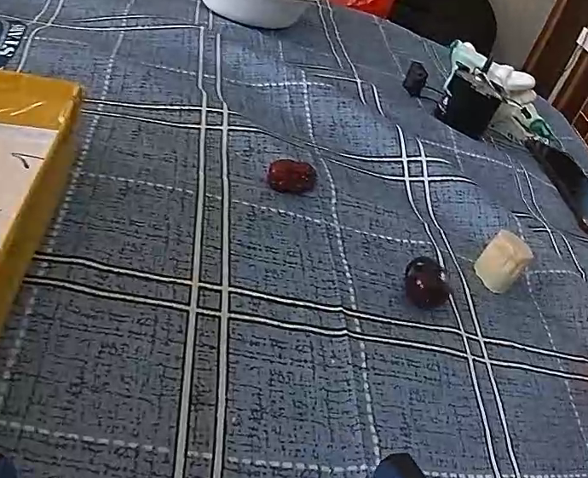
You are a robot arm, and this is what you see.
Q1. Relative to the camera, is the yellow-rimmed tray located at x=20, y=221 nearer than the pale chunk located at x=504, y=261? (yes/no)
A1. yes

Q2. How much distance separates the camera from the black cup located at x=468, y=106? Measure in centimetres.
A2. 49.7 centimetres

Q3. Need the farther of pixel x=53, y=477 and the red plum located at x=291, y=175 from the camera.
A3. the red plum located at x=291, y=175

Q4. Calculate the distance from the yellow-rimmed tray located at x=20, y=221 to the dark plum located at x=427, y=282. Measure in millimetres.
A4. 207 millimetres

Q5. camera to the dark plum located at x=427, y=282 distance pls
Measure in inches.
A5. 11.1 inches

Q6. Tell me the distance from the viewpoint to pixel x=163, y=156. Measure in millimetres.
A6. 312 millimetres

